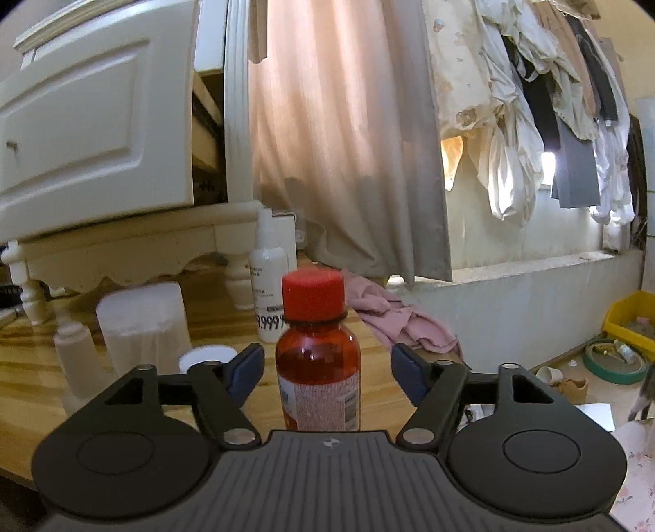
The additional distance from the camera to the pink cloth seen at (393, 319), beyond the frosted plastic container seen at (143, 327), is 42.2 centimetres.
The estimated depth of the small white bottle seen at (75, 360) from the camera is 11.3 centimetres.
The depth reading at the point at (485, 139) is 84.6 centimetres.
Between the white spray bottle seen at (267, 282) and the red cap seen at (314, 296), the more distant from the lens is the white spray bottle.
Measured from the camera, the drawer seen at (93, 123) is 16.7 centimetres away.
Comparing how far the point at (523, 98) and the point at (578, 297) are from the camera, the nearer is the point at (523, 98).
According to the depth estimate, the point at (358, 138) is 86.6 centimetres from the camera.
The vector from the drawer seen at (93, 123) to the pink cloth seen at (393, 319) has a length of 57.2 centimetres.
